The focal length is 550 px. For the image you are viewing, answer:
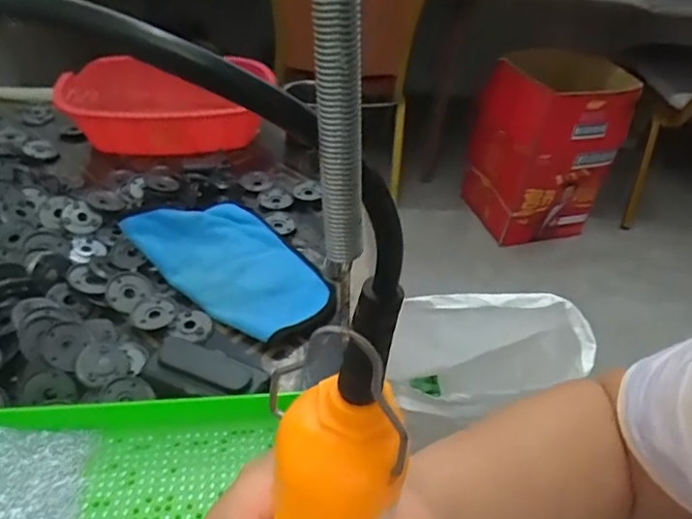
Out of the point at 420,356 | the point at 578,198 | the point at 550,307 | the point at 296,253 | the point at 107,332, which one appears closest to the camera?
the point at 107,332

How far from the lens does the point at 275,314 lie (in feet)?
1.690

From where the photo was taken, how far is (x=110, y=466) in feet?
1.290

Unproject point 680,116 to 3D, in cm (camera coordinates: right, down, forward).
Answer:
(141.3, -60.3, 230.8)

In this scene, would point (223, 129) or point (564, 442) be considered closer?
point (564, 442)

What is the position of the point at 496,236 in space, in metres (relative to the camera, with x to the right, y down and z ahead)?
(0.577, -0.087, 2.104)

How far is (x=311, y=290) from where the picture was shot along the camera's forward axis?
0.549 meters

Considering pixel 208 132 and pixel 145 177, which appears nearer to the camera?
pixel 145 177

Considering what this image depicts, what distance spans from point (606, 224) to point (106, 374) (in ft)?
7.548

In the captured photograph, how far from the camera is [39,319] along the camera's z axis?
468 millimetres

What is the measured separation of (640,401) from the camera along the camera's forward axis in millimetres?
308

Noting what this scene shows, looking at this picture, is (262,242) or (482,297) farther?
(482,297)

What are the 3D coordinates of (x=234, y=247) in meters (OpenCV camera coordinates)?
(-0.119, -0.013, 0.585)

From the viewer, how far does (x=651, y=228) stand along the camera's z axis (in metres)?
2.516

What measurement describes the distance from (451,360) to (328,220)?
0.999 feet

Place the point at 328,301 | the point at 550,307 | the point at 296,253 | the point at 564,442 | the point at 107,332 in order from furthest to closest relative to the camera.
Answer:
the point at 550,307
the point at 296,253
the point at 328,301
the point at 107,332
the point at 564,442

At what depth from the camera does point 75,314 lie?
1.605 feet

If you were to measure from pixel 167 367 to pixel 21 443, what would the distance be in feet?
0.385

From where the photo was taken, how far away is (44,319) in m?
0.470

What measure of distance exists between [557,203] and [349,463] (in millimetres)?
2076

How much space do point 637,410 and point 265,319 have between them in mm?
315

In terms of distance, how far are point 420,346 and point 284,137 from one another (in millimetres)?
363

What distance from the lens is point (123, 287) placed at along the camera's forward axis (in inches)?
20.81
